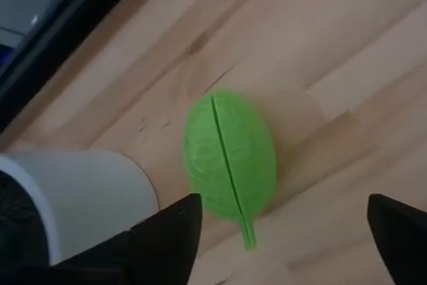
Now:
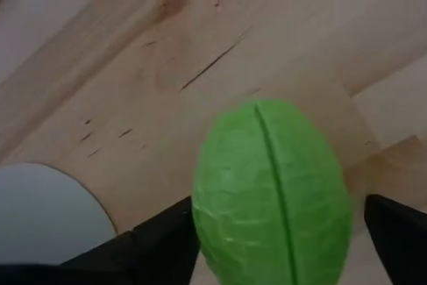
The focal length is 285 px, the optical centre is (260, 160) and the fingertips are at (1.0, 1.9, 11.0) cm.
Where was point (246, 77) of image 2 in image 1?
[240, 84]
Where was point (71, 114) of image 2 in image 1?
[133, 115]
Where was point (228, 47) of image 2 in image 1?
[230, 66]
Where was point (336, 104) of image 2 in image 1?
[294, 96]
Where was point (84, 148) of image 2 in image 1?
[140, 137]
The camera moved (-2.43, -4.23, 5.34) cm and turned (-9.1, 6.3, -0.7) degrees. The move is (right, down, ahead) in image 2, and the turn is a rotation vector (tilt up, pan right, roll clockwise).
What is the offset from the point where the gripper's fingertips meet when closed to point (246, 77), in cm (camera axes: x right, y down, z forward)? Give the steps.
Same point in image 1: (240, 84)
Lens distortion: small
With the camera's turn undone = (240, 84) rotated by (9.1, -6.3, 0.7) degrees = (207, 31)
Parallax in y = 31 − 77 = -46 px
Pixels from centre = 31 − 160 = -129 px
Depth = (focal length × move down − pixels from centre × move ahead) ÷ parallax = (285 × (-4.23) − (-129) × 5.34) ÷ (-46) = (-1205.55 − (-688.86)) ÷ (-46) = -516.69 ÷ (-46) = 11.2 cm
Right of the camera = (x − centre x) × depth ÷ focal length = (246 − 260) × 11.2 ÷ 285 = -0.6 cm
Down from the camera = (y − centre y) × depth ÷ focal length = (77 − 160) × 11.2 ÷ 285 = -3.3 cm
From the fingertips = (right, down, depth) − fingertips = (-0.6, -3.3, 11.2) − (1.0, 1.9, 11.0) = (-1.6, -5.2, 0.2) cm
Would the fingertips close on that exact spot? no
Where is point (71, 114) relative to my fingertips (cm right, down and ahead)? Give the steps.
Same point in image 1: (133, 115)
Lens distortion: small
With the camera's turn undone = (133, 115) rotated by (9.1, -6.3, 0.7) degrees = (88, 61)
Parallax in y = 61 − 114 = -53 px
Pixels from centre = 61 − 160 = -99 px
Depth = (focal length × move down − pixels from centre × move ahead) ÷ parallax = (285 × (-4.23) − (-99) × 5.34) ÷ (-53) = (-1205.55 − (-528.66)) ÷ (-53) = -676.89 ÷ (-53) = 12.8 cm
Right of the camera = (x − centre x) × depth ÷ focal length = (71 − 260) × 12.8 ÷ 285 = -8.5 cm
Down from the camera = (y − centre y) × depth ÷ focal length = (114 − 160) × 12.8 ÷ 285 = -2.1 cm
From the fingertips = (right, down, depth) − fingertips = (-8.5, -2.1, 12.8) − (1.0, 1.9, 11.0) = (-9.5, -4.0, 1.8) cm
Would the fingertips close on that exact spot? no
